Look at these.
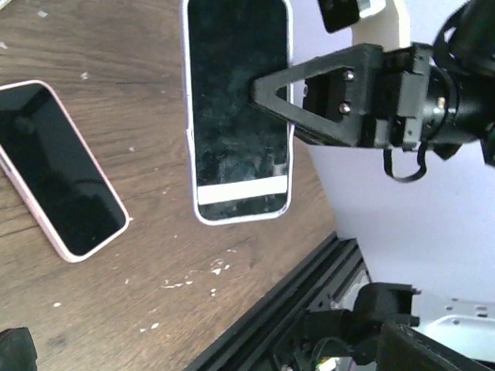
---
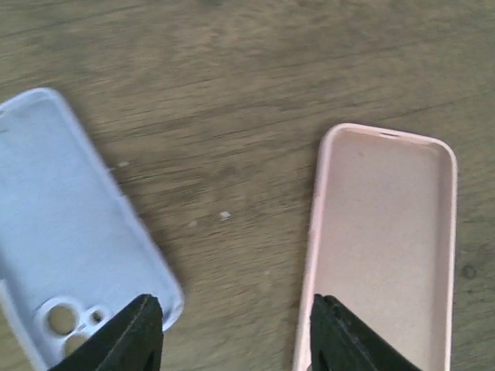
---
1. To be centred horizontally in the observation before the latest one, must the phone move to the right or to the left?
right
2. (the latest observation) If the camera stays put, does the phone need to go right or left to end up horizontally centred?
left
